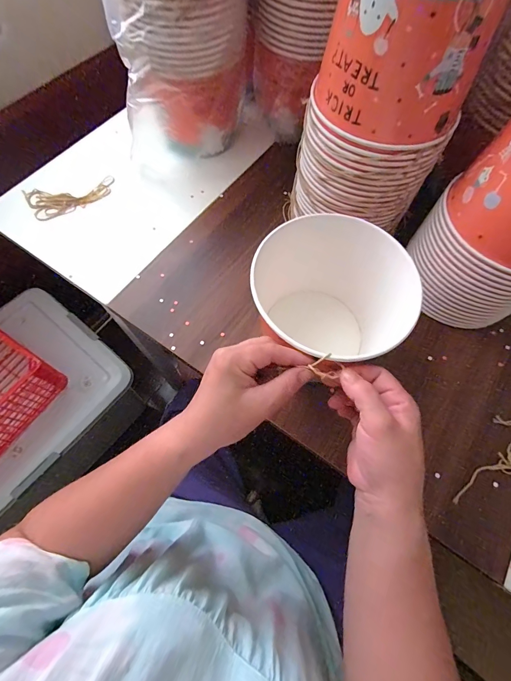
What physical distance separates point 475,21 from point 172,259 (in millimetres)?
396

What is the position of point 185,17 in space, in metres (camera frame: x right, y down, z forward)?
(-0.084, -0.385, 0.377)

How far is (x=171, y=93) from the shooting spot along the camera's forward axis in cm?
43.6

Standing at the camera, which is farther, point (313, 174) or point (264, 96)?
point (264, 96)

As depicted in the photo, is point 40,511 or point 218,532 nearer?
point 40,511

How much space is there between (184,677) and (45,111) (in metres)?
1.02

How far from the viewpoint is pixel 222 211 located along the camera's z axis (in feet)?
1.70

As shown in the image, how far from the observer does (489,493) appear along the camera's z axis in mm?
358

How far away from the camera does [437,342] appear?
426mm

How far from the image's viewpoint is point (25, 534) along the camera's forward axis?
0.914 ft

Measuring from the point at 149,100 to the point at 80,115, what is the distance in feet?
1.58

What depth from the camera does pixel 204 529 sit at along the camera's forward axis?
1.389 ft

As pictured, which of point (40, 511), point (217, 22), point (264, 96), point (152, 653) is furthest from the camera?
point (264, 96)

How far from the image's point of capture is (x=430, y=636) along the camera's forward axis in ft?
0.79

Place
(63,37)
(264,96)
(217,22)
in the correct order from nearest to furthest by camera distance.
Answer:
(217,22)
(264,96)
(63,37)

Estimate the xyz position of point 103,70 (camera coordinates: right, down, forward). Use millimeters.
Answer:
(-360, -642, 751)

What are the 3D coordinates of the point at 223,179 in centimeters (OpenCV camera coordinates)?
(-5.6, -27.9, 55.0)

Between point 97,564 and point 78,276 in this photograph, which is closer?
point 97,564

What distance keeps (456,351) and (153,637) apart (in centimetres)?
44.0

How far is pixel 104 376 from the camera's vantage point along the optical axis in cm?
82.1

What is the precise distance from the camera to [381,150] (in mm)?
332

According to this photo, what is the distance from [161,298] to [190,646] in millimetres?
365

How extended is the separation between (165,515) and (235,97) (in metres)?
0.65
